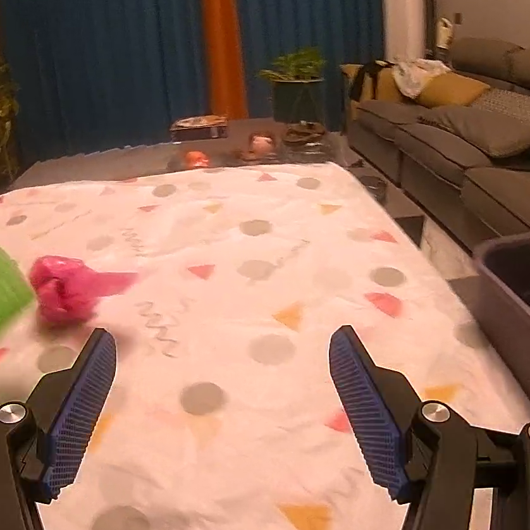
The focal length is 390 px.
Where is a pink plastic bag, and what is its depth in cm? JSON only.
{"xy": [69, 289], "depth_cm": 28.7}
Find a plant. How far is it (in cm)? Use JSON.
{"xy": [305, 64], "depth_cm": 128.7}
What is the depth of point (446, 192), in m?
1.45
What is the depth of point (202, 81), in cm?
295.4
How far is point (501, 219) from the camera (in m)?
1.07
